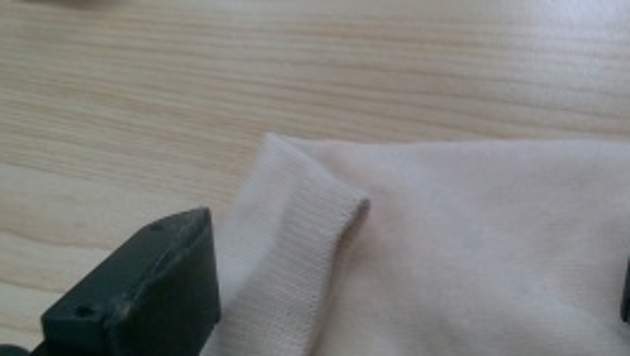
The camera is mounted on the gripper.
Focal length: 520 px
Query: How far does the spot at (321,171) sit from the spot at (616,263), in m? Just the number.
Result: 0.063
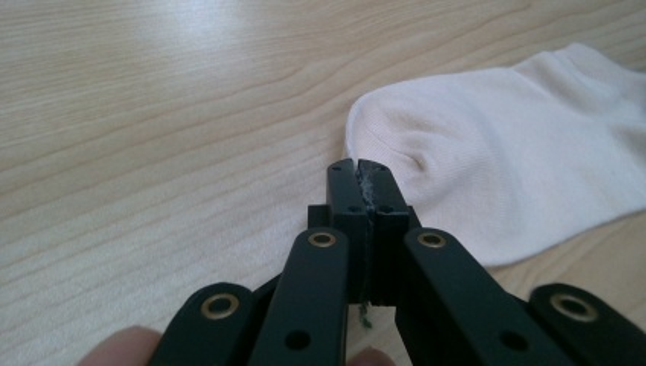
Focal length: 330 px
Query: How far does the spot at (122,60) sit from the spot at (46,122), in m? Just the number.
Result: 0.035
